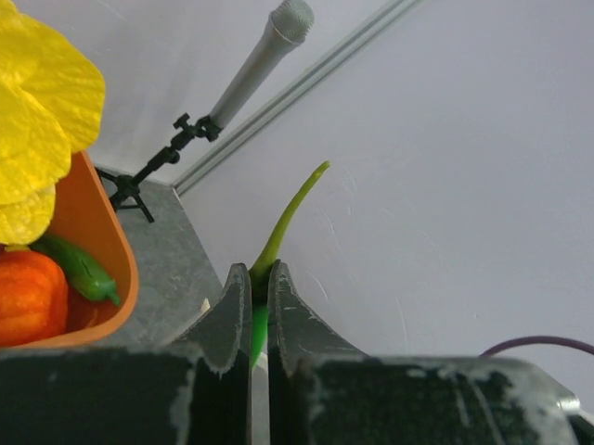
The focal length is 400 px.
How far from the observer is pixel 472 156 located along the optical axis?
26.97 inches

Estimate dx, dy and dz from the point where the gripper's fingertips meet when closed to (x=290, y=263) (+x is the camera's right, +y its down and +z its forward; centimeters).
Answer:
(-0.2, 6.2, 63.5)

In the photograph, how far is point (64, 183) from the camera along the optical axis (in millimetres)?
375

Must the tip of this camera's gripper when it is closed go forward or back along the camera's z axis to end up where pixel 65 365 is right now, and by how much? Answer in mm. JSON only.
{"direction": "back", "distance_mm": 117}

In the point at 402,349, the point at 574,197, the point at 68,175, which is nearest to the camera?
the point at 68,175

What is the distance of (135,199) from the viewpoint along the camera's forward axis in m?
0.629

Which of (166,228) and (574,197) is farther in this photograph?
(166,228)

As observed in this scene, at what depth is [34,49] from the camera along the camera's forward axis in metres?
0.235

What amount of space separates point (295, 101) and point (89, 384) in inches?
32.36

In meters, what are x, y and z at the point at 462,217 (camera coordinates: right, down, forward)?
(0.271, -0.008, 0.682)

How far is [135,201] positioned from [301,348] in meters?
0.619

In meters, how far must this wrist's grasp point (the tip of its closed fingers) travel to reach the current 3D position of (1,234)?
0.182

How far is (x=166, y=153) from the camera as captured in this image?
0.572 metres

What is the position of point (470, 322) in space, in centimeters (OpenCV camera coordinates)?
(27.6, 16.0, 66.3)

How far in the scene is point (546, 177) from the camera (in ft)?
2.102

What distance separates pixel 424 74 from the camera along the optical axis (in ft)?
2.379

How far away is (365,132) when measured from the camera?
75.6 cm

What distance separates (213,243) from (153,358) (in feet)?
2.743

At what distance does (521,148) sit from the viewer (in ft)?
2.156

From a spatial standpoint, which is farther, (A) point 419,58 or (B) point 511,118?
(A) point 419,58

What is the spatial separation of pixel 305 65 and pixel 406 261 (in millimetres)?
418

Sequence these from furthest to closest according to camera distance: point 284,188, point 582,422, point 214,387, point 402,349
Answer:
point 284,188 → point 402,349 → point 582,422 → point 214,387

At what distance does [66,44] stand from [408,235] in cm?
59.6

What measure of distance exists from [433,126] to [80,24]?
22.16 inches

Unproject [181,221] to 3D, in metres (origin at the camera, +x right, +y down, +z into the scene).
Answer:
(-0.236, -0.003, 0.801)

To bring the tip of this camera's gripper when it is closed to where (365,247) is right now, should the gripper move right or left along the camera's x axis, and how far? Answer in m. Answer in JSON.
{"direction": "right", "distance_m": 0.134}

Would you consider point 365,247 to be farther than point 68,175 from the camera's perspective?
Yes
